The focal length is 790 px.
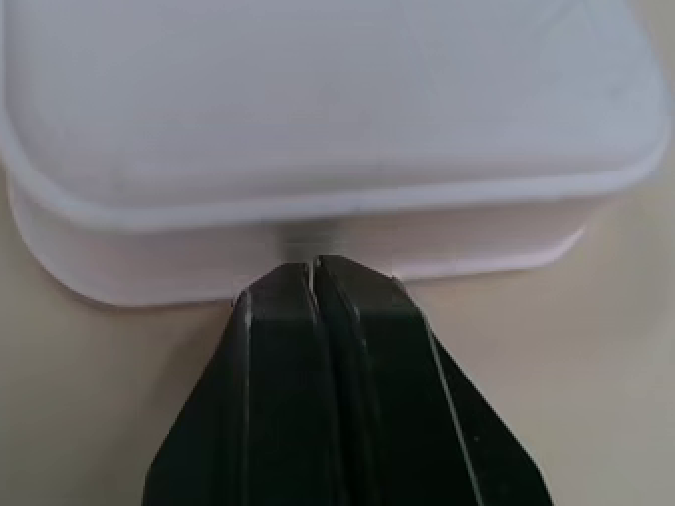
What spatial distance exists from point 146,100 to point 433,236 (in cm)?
3.9

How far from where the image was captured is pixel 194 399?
0.07 m

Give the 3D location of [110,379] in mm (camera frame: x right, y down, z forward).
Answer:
(-29, 16, 99)

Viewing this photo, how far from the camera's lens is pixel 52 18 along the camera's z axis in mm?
93

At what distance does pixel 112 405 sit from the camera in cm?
9.7

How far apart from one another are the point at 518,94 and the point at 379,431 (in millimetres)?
55

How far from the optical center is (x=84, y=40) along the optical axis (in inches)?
3.63

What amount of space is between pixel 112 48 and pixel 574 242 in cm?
7.3

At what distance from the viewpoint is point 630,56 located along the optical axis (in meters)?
0.11

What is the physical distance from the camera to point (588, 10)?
4.39 inches

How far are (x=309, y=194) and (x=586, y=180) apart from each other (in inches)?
1.49

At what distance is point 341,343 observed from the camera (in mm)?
71

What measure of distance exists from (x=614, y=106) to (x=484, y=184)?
0.03 m

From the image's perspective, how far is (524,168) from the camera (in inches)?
3.87

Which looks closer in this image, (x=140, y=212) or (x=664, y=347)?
(x=140, y=212)

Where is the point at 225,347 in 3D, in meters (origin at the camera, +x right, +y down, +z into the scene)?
(-0.010, 0.009, 0.073)

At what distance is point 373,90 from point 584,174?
0.098ft

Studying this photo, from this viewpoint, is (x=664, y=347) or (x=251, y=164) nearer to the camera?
(x=251, y=164)

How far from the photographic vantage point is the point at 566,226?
108mm

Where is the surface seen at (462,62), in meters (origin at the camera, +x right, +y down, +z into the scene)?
(0.016, -0.024, 0.101)
